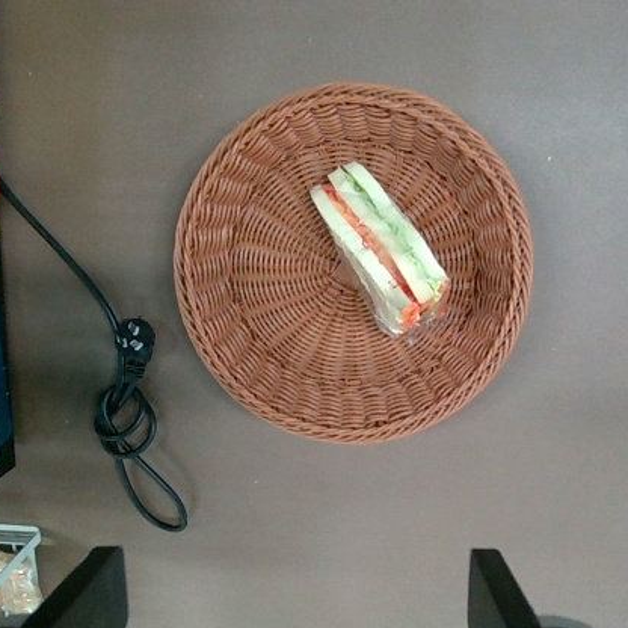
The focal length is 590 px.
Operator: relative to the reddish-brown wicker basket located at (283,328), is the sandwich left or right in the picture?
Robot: right
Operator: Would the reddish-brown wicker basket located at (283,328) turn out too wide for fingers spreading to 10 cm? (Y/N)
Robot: Y
